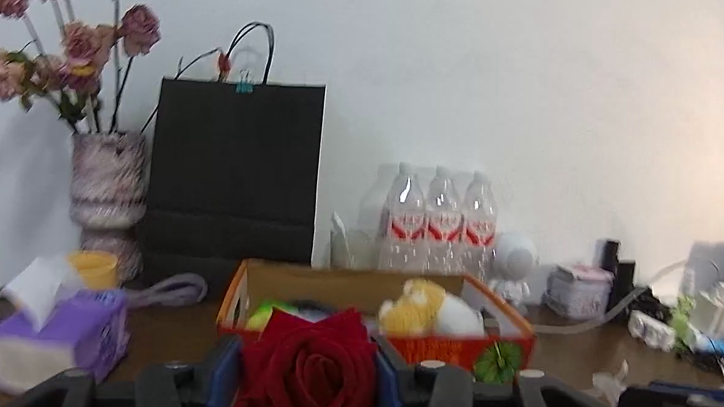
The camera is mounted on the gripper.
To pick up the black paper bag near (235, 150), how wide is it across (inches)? 9.9 in
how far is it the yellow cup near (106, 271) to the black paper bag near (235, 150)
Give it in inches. 10.0 in
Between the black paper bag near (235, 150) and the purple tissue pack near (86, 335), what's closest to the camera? The purple tissue pack
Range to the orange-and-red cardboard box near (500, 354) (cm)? 43.6 cm
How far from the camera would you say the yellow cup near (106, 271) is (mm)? 527 mm
